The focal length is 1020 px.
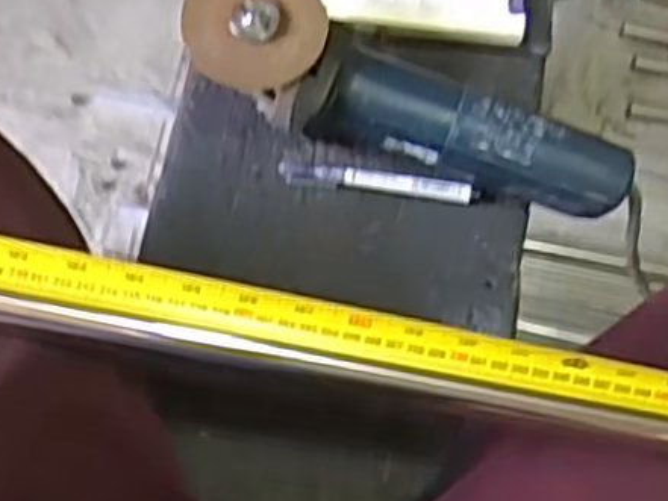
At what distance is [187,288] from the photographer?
452 mm

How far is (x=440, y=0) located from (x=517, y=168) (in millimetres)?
143

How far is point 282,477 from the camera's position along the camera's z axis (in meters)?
0.630

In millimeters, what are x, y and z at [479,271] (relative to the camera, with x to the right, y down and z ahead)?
(94, 13, 662)

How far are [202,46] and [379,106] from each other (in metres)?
0.116

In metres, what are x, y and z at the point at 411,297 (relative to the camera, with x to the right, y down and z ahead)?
(0.050, 0.029, 0.658)

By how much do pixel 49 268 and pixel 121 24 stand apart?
74.0 centimetres

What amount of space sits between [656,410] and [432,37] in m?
0.316

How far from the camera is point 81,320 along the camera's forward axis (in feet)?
1.483

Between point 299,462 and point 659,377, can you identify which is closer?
point 659,377

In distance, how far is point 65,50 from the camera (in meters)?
1.133

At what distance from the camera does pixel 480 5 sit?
0.699 metres

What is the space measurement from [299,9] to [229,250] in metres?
0.165

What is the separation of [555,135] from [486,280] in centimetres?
10.3

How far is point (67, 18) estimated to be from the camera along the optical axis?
1.145 meters

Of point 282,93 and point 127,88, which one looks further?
point 127,88

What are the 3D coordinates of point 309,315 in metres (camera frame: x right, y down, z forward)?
(-0.011, 0.029, 0.460)

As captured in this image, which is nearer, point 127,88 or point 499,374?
point 499,374

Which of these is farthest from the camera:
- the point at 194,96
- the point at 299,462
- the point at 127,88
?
the point at 127,88

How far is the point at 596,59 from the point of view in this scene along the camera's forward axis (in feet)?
3.787

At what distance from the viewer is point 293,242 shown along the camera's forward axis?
0.673m

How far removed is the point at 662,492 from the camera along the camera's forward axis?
18.26 inches

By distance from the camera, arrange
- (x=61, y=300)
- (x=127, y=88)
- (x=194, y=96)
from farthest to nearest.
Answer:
1. (x=127, y=88)
2. (x=194, y=96)
3. (x=61, y=300)
